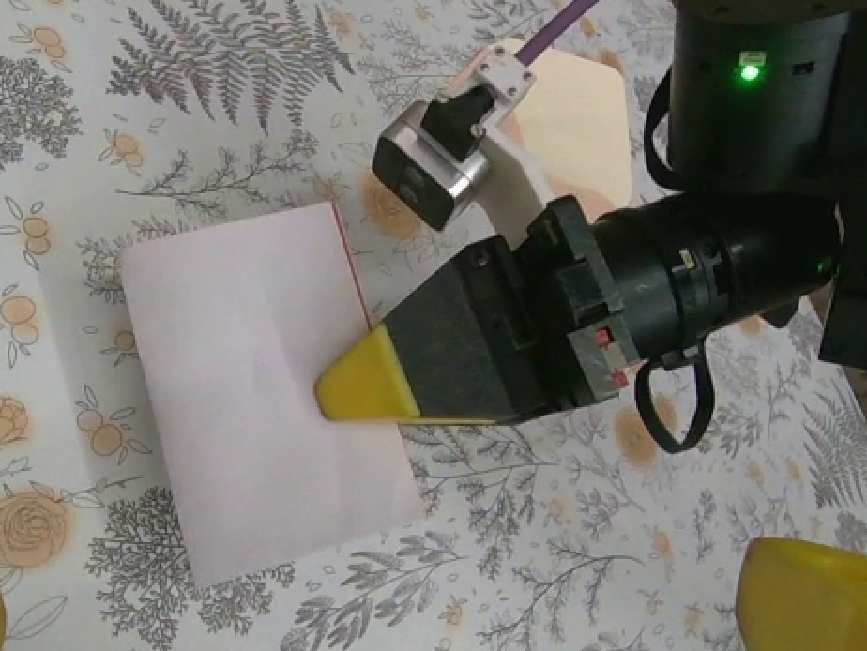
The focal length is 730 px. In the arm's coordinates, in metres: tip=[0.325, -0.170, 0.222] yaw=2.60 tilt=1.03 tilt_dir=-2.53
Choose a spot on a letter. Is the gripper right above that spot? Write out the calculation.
Letter: pixel (241, 383)
Going straight down, the gripper lands at: (34, 637)
Offset right in the image: about 0.046 m
Offset up in the image: about 0.084 m
Image right, in the arm's axes = (cos(yaw), sin(yaw)) = (cos(2.60), sin(2.60)) = (-0.857, 0.516)
Image up, in the arm's axes = (-sin(yaw), cos(yaw)) = (-0.516, -0.857)
Move = offset right * image right + offset up * image up = 0.046 * (-0.857, 0.516) + 0.084 * (-0.516, -0.857) = (-0.083, -0.048) m
Target = tip + move = (0.325, -0.170) + (-0.083, -0.048) = (0.242, -0.218) m
Length of the move = sqrt((-0.083)^2 + (-0.048)^2) = 0.096 m
Lined up (within 0.02 m)? 0.096 >= 0.02, so no
